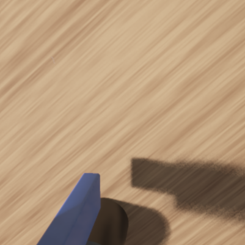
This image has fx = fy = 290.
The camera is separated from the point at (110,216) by 123 mm.
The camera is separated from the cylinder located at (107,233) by 112 mm.
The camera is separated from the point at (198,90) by 118 mm.
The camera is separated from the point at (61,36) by 121 mm.
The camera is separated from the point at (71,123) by 129 mm.
